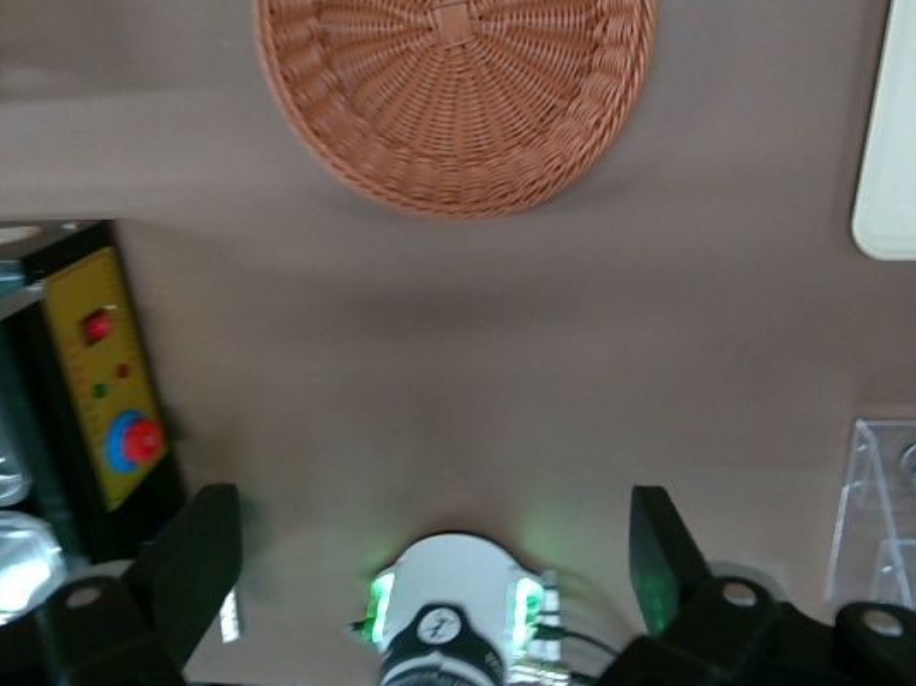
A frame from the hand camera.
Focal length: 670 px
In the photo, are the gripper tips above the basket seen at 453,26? No.
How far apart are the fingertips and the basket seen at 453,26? About 0.444 m from the basket seen at 453,26.
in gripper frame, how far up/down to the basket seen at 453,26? It's 0.192 m up.
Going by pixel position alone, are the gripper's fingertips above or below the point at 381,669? The gripper's fingertips appear above the point at 381,669 in the photo.
